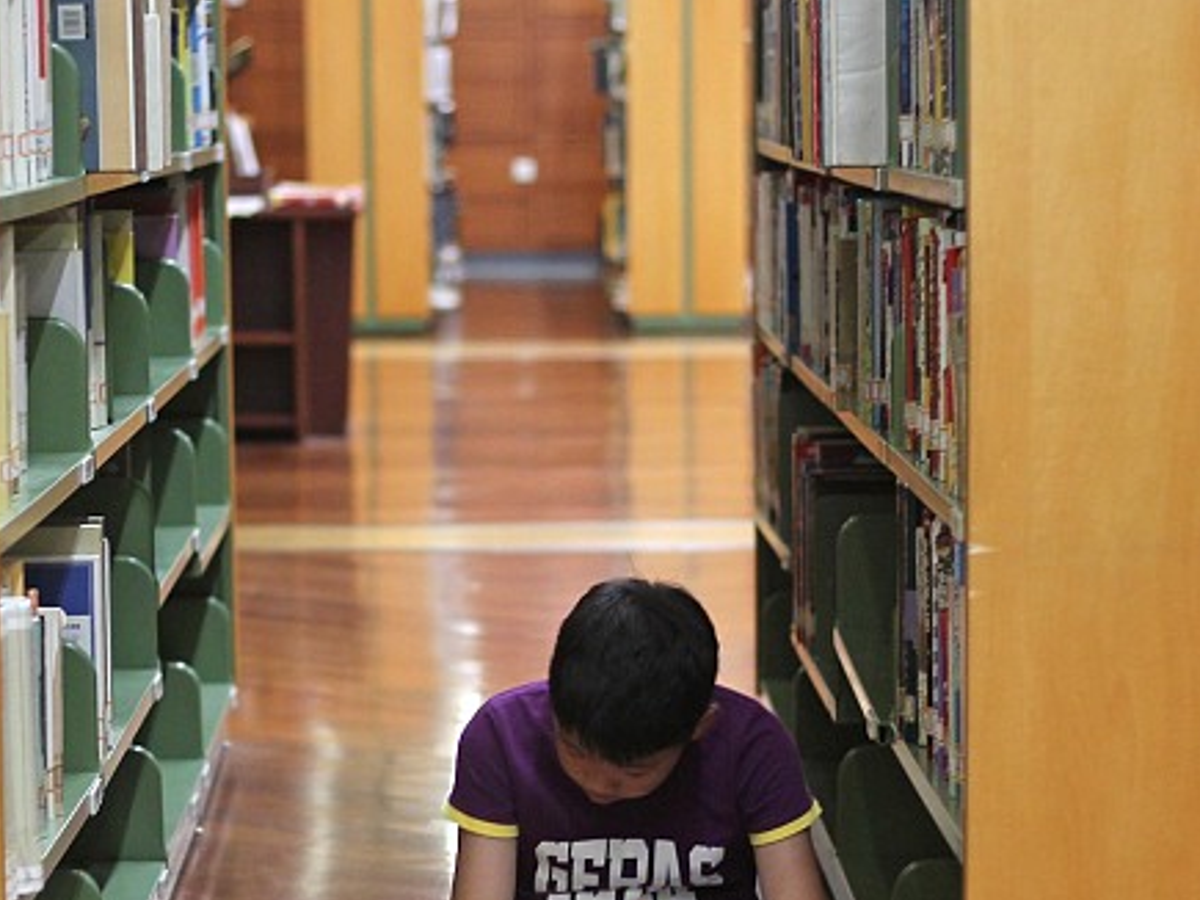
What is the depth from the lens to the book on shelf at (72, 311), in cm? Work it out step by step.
Edge pixels: (70, 209), (87, 430)
True span parallel to the image plane ≈ 29.8 cm
Apparent span = √((87 - 70)² + (430 - 209)²) = 222 px
Focal length ≈ 3040 px
Depth = focal length × true span / apparent span = 3040 × 29.8 / 222 = 408.1 cm
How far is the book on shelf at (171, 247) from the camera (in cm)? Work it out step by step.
Edge pixels: (184, 178), (189, 347)
True span parallel to the image plane ≈ 30.3 cm
Apparent span = √((189 - 184)² + (347 - 178)²) = 169 px
Depth = focal length × true span / apparent span = 3040 × 30.3 / 169 = 545.0 cm
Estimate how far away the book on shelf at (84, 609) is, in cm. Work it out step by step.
Edge pixels: (37, 526), (103, 756)
True span parallel to the image plane ≈ 31.6 cm
Apparent span = √((103 - 37)² + (756 - 526)²) = 239 px
Depth = focal length × true span / apparent span = 3040 × 31.6 / 239 = 401.9 cm
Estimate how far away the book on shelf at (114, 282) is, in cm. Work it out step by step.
Edge pixels: (94, 210), (118, 369)
True span parallel to the image plane ≈ 25.0 cm
Apparent span = √((118 - 94)² + (369 - 210)²) = 161 px
Depth = focal length × true span / apparent span = 3040 × 25.0 / 161 = 472.0 cm
